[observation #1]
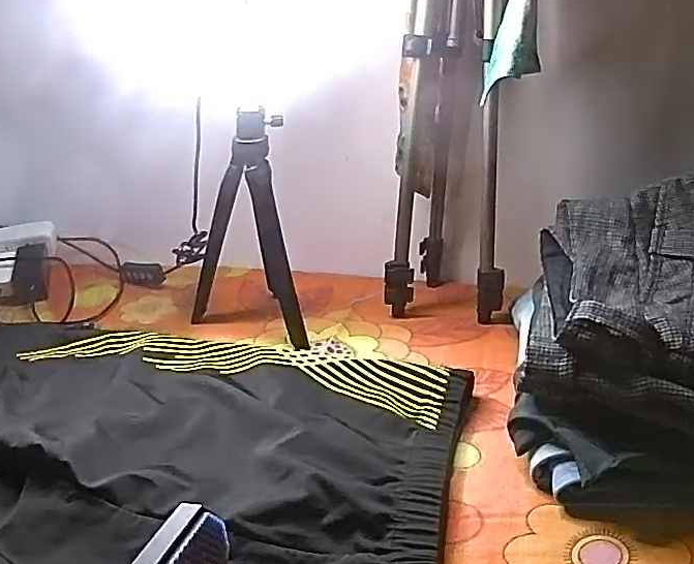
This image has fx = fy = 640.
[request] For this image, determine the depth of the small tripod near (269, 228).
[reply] Approx. 0.533 metres.
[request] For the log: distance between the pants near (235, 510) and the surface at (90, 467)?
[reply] Approx. 0.100 metres.
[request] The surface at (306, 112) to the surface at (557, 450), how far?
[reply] Approx. 0.429 metres.
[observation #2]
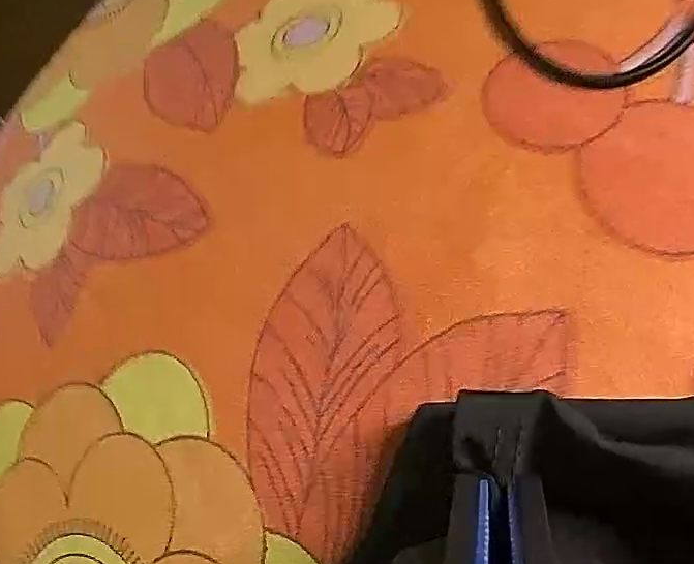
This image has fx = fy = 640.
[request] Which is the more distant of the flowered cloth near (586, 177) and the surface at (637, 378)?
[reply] The flowered cloth near (586, 177).
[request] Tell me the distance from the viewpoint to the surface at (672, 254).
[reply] Approx. 0.143 metres.
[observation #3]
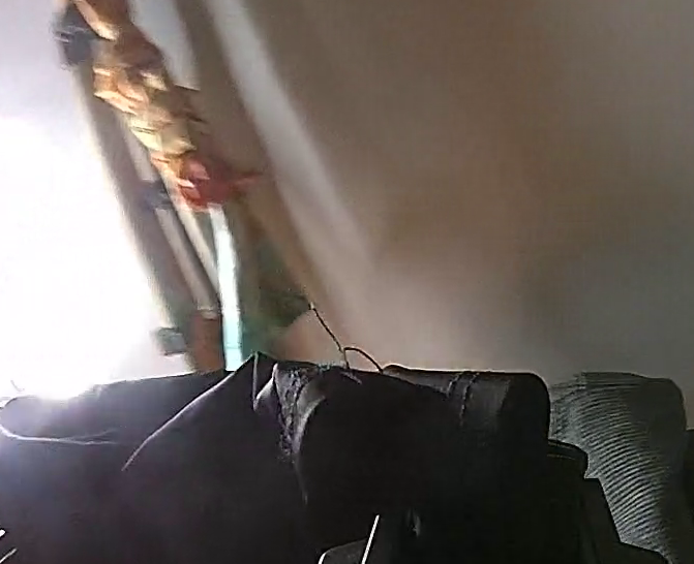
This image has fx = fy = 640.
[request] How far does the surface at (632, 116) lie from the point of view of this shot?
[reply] Approx. 0.354 metres.
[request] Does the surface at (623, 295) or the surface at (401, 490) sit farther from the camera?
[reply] The surface at (623, 295).
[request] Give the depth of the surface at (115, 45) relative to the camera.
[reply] Approx. 0.351 metres.
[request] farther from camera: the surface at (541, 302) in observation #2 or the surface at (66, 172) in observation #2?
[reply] The surface at (66, 172) in observation #2.
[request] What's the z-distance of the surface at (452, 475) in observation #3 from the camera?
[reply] Approx. 0.103 metres.
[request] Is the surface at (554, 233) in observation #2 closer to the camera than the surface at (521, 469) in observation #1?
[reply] Yes.
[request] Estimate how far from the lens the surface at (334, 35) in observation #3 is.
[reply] Approx. 0.398 metres.
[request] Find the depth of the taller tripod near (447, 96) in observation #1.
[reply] Approx. 0.551 metres.
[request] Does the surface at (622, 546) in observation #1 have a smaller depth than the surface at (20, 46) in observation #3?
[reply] Yes.
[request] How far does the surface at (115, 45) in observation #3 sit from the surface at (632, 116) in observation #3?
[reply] Approx. 0.316 metres.
